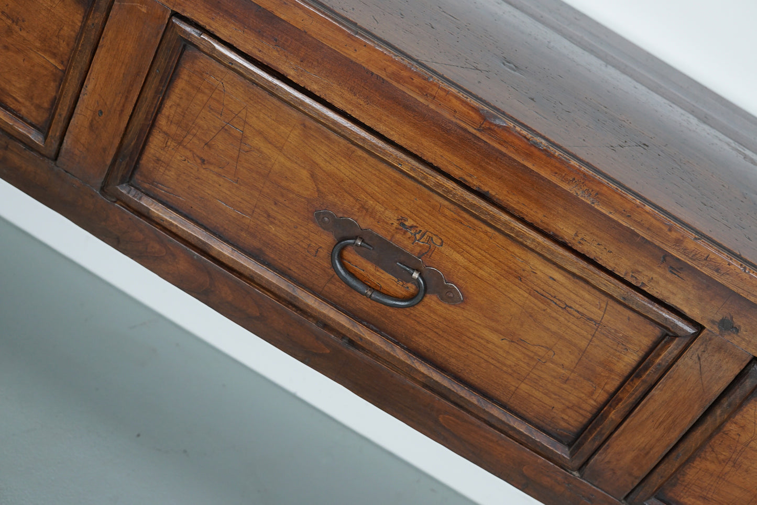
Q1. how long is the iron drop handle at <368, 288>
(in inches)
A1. Approximately 3.3 in

